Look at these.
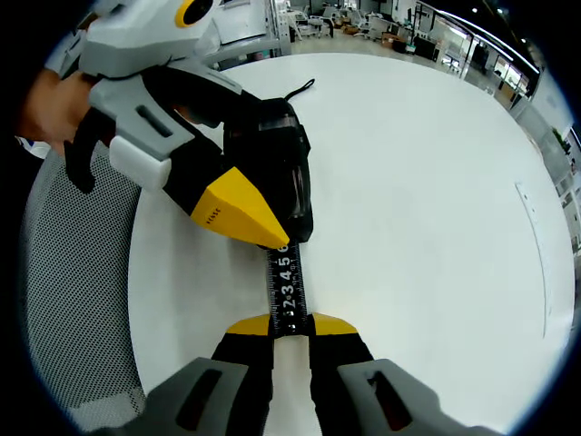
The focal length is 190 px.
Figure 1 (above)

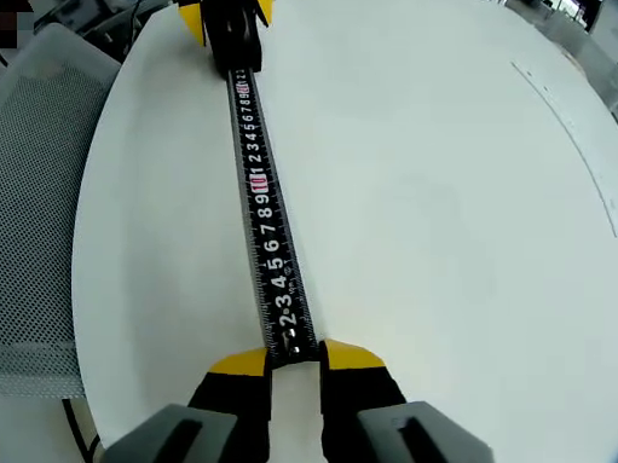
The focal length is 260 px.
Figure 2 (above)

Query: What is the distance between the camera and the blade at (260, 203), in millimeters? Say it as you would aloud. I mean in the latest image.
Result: one hundred forty-five millimetres
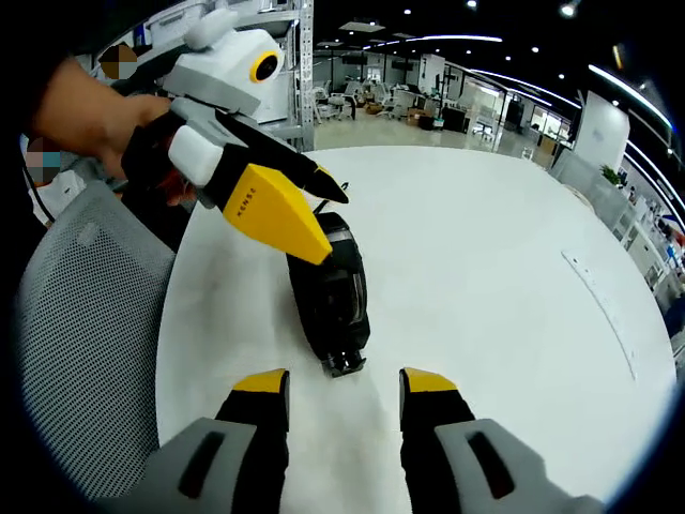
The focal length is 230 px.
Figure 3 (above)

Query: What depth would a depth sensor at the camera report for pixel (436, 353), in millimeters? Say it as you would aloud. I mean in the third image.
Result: one hundred sixty-six millimetres
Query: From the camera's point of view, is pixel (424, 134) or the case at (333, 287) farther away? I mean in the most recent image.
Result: pixel (424, 134)
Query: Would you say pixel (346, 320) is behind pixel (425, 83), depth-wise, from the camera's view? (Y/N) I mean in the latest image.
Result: N
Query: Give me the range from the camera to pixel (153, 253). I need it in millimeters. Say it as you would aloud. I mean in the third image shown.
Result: two hundred fifteen millimetres
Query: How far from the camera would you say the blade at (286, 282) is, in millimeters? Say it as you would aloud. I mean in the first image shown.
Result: one hundred fifteen millimetres
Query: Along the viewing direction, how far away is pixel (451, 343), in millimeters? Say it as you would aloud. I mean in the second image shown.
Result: one hundred twenty-five millimetres
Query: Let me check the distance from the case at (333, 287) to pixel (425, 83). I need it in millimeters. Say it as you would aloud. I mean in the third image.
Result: five thousand eight hundred eighty-four millimetres
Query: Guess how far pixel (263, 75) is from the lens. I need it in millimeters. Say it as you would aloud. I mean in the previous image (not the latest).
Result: two hundred two millimetres
